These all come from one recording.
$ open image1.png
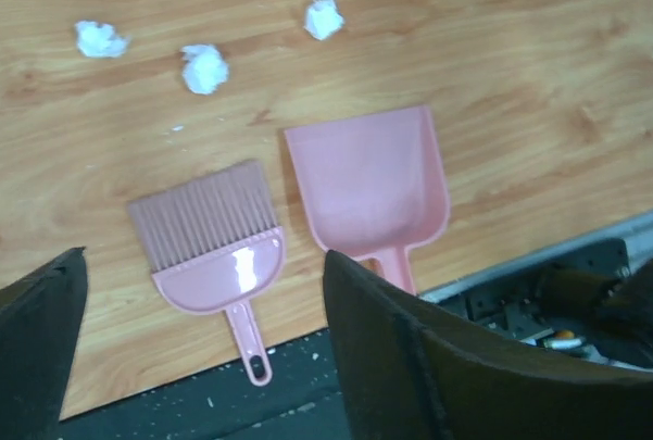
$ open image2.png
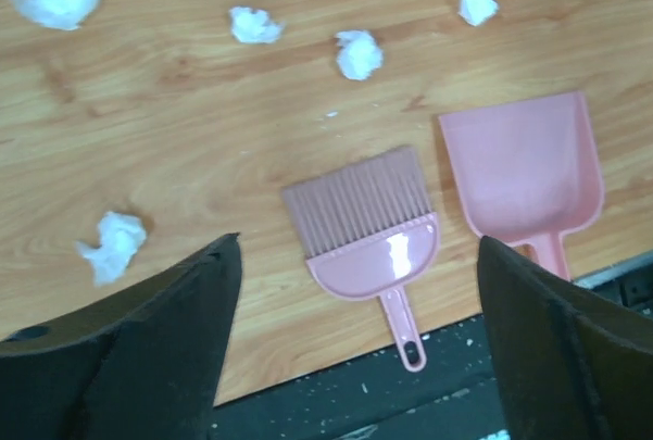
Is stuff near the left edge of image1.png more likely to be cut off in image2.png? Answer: No.
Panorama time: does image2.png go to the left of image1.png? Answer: Yes.
